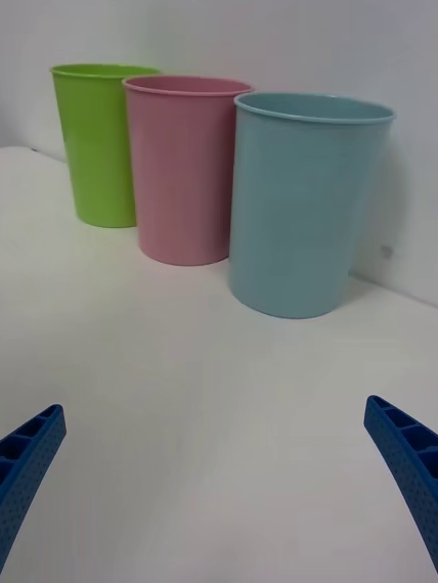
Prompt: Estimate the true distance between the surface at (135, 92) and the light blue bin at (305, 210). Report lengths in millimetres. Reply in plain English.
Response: distance from the surface at (135, 92) to the light blue bin at (305, 210) is roughly 240 millimeters

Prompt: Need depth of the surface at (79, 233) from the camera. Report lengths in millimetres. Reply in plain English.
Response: In this image, the depth of the surface at (79, 233) is roughly 630 millimeters.

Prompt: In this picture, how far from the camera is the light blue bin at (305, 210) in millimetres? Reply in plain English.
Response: The light blue bin at (305, 210) sits 402 millimeters from the camera.

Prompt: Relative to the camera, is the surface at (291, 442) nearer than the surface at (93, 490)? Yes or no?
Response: no

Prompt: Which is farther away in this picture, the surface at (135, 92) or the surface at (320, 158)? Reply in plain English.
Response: Given the surface at (135, 92) and the surface at (320, 158), the farther one from the lens is the surface at (135, 92).

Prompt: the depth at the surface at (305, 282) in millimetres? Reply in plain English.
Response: The photo places the surface at (305, 282) at a depth of 451 millimeters.

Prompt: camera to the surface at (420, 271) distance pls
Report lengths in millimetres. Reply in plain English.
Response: The camera is separated from the surface at (420, 271) by 515 millimeters.

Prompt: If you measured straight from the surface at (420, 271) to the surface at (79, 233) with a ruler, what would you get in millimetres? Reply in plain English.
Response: The estimated distance from the surface at (79, 233) to the surface at (420, 271) is 494 millimeters.

